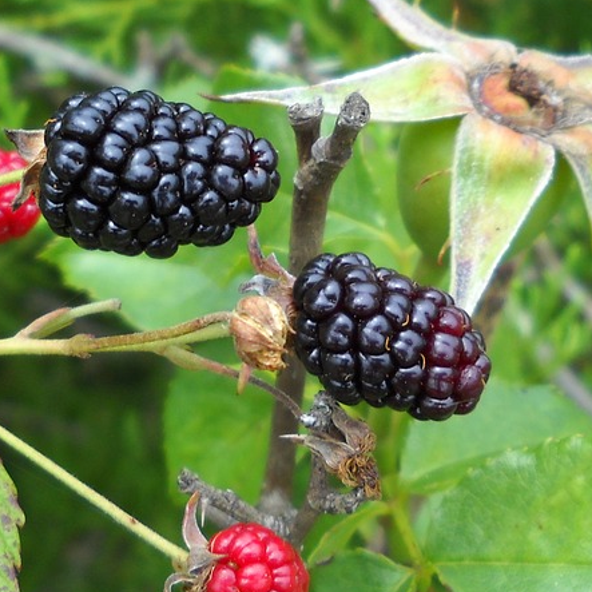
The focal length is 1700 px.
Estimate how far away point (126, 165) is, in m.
0.150
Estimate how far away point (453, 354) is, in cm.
14.7
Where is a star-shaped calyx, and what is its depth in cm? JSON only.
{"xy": [496, 126], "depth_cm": 17.0}
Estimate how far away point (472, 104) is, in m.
0.172
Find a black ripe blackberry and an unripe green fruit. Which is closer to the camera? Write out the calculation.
Black ripe blackberry: at (150, 173), depth ≈ 14.9 cm
Unripe green fruit: at (438, 182), depth ≈ 17.3 cm
Comparison: 14.9 < 17.3
Answer: black ripe blackberry
